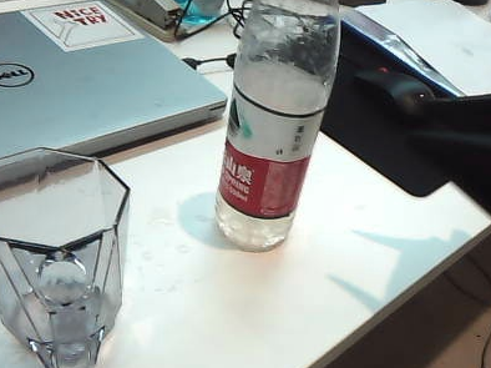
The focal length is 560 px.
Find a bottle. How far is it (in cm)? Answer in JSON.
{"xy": [286, 65], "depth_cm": 32.5}
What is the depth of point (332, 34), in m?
0.33
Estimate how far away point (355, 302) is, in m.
0.43
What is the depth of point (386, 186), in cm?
54.3
